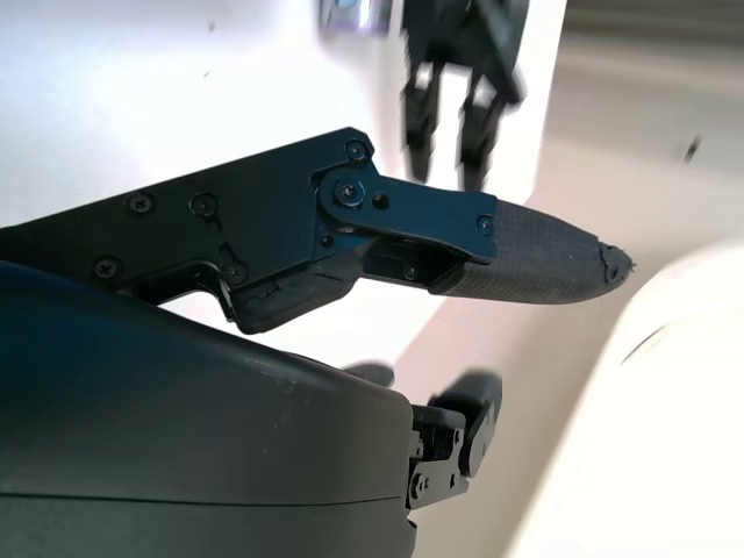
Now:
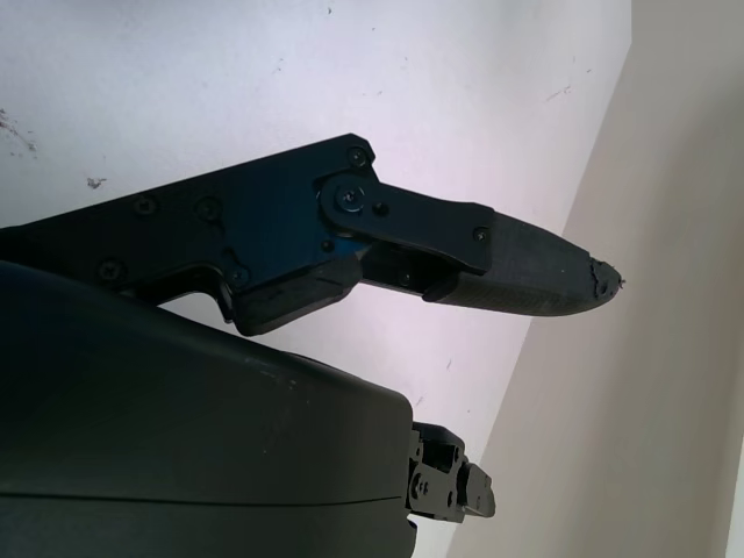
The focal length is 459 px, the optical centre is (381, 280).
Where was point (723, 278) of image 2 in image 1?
[539, 419]
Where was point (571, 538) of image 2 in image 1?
out of view
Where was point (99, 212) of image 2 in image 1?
on the gripper
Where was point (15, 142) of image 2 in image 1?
out of view
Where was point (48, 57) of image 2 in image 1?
out of view
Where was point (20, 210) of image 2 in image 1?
out of view
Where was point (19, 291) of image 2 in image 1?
on the gripper
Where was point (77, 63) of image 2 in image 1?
out of view
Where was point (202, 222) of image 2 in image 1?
on the gripper
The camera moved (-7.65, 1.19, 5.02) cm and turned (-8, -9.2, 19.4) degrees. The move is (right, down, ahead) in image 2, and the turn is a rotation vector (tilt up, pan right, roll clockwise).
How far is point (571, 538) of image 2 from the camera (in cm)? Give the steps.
In image 1: out of view, so can't triangulate
Estimated depth ≈ 58.2 cm
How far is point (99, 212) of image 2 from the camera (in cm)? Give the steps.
In image 1: it moves with the camera, so can't triangulate
Estimated depth ≈ 6.9 cm
